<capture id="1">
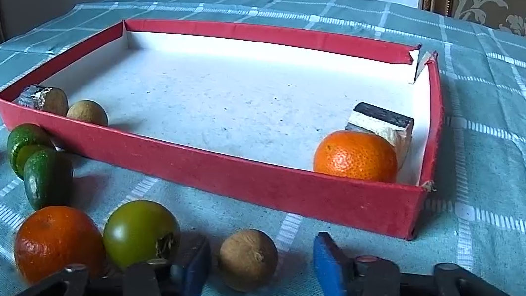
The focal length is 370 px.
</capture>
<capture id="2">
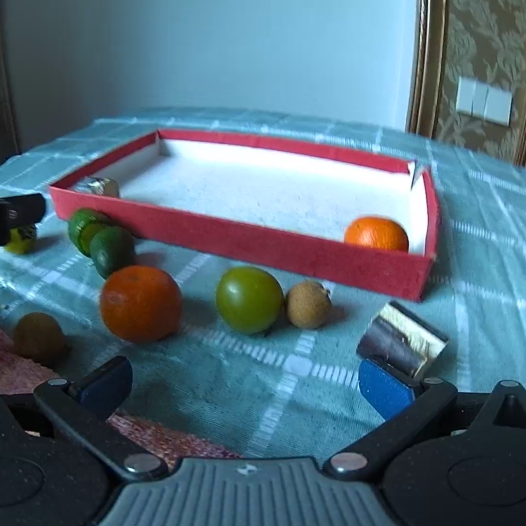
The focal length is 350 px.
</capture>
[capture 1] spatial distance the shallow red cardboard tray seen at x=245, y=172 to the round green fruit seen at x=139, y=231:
6.0 cm
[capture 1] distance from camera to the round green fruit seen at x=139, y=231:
14.4 cm
